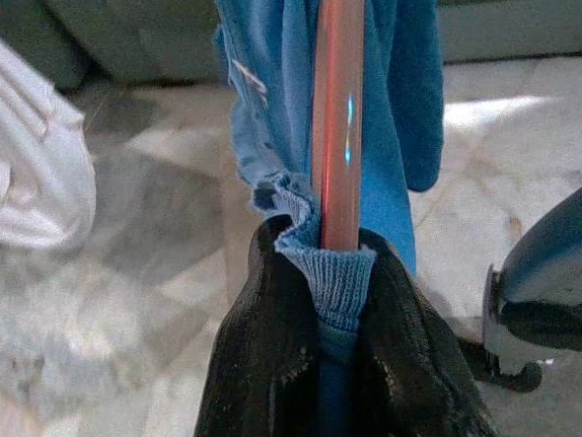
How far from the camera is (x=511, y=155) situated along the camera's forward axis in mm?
923

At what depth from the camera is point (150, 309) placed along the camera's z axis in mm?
833

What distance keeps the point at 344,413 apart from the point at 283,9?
0.114 meters

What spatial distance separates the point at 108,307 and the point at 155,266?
0.128m

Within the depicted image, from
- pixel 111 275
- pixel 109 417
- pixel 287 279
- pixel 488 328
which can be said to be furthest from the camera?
pixel 111 275

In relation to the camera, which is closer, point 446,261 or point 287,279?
point 287,279

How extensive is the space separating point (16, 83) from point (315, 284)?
766mm

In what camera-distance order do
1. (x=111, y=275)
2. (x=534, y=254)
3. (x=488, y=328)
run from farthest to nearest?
(x=111, y=275) > (x=488, y=328) > (x=534, y=254)

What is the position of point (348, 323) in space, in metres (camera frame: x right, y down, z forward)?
(0.009, 0.017, 0.064)

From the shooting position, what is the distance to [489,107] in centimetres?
100.5

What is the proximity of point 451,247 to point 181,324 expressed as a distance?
582 mm

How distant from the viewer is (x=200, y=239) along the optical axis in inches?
35.50

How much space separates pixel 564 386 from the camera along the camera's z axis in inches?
25.80

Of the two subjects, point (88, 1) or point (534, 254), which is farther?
point (88, 1)

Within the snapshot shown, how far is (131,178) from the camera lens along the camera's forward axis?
1.015 meters

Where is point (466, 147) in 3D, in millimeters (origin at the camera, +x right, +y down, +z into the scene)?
(423, -172, 950)

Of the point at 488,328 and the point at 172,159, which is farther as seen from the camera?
the point at 172,159

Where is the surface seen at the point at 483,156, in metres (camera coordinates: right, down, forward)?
(0.457, -0.148, 0.931)

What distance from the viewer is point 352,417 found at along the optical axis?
64 millimetres

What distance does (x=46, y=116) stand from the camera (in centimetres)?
69.5

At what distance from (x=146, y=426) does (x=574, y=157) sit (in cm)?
107.5

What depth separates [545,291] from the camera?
367 millimetres

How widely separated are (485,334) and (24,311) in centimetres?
91.9
